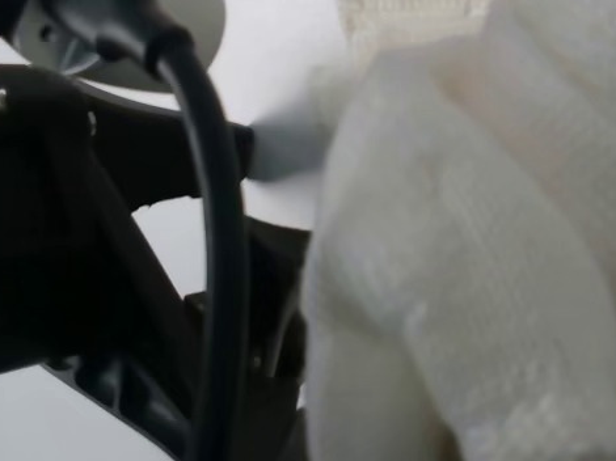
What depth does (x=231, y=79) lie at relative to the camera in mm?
277

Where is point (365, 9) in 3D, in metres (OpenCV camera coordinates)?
(0.016, -0.061, 0.220)

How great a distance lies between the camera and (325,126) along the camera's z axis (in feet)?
0.808

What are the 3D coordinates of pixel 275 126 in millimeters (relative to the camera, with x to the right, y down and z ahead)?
(-11, -35, 266)

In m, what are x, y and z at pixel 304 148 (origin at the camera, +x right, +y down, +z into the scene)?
(-0.001, -0.026, 0.257)

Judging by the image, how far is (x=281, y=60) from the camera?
25.3 cm

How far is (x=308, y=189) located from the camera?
0.260 meters

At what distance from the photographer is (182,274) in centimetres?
33.8

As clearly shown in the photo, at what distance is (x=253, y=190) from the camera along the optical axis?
0.933 ft

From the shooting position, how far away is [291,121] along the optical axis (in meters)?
0.258

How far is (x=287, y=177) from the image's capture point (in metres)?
0.268

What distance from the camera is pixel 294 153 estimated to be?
26.2 cm
